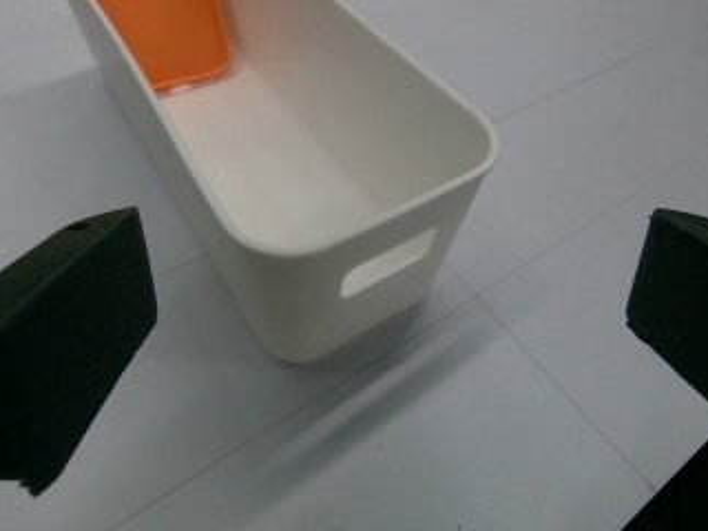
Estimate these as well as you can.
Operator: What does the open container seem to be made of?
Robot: It seems to be made of smooth plastic.
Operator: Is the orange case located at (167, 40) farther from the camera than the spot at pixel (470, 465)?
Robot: yes
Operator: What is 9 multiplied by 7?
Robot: It is 63
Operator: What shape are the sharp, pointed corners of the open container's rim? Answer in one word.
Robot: Rounded
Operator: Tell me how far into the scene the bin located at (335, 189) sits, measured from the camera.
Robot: 26.4 cm
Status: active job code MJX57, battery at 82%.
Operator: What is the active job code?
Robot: The active job code is MJX57.
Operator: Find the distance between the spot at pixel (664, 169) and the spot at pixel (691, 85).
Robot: 10.6 cm
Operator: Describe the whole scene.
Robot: An open white bin with a slot-shaped handle hole sits on a pale surface marked with thin lines. A flat orange object with rounded corners lies inside it. Dark gripper fingers show at the left and right edges of the view.
